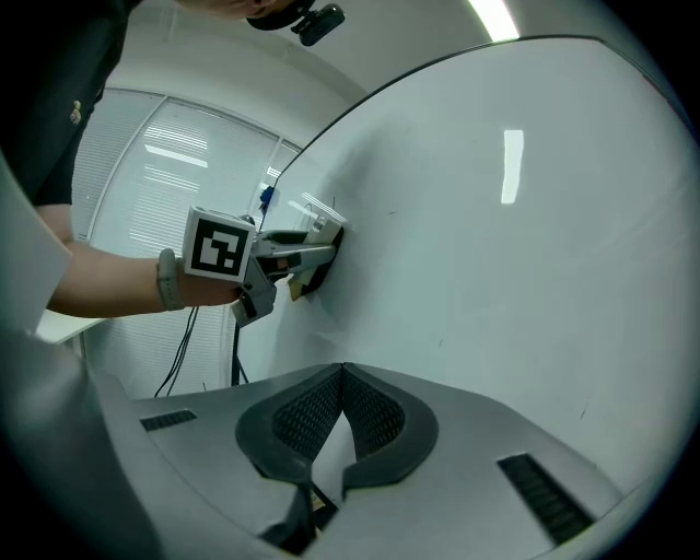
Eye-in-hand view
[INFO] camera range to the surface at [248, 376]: 0.492 metres.
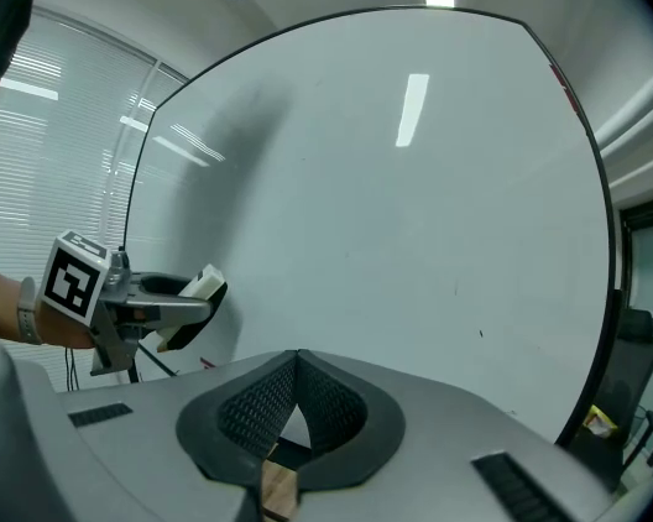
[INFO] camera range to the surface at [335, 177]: 0.238 metres.
